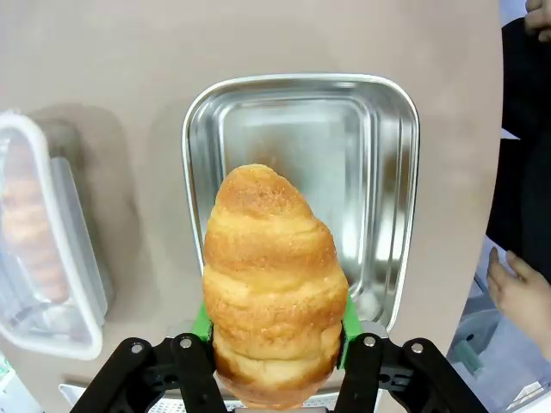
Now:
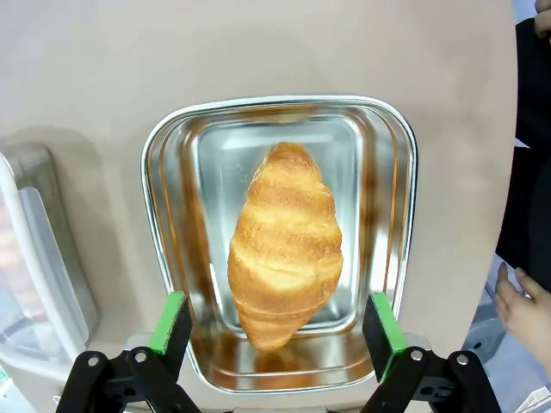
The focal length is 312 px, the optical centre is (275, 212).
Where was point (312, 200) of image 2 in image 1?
moved
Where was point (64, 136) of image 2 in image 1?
[89, 114]
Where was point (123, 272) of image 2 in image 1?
[142, 246]
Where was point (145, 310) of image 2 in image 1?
[162, 284]
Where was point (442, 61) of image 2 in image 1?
[438, 53]
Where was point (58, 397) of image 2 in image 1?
[66, 386]
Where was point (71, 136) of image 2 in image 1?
[98, 114]
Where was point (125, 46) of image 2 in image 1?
[155, 31]
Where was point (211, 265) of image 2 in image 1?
hidden
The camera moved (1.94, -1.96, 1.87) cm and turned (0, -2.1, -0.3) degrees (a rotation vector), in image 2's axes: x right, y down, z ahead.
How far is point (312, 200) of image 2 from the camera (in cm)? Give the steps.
Match in image 1: it moved, so can't triangulate
Estimated depth ≈ 16.1 cm
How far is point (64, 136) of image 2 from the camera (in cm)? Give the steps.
Match in image 1: (89, 114)
Lens distortion: too large to triangulate
Estimated depth ≈ 17.9 cm
